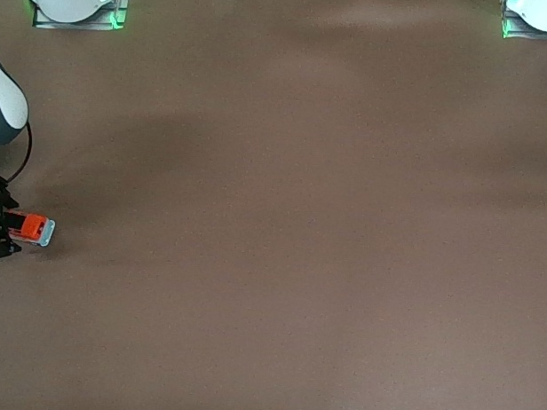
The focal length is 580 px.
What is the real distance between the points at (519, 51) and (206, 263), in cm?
78.6
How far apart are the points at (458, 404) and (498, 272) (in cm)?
25.2
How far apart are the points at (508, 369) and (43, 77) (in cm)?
108.6
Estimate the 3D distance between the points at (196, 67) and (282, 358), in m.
0.63
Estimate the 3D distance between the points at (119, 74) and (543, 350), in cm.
99.3
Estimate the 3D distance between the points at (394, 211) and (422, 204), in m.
0.06
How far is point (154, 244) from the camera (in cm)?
109.6
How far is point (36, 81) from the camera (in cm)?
121.2
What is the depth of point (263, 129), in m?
1.17
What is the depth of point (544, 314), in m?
1.05
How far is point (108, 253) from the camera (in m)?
1.09
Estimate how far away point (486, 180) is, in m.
1.14
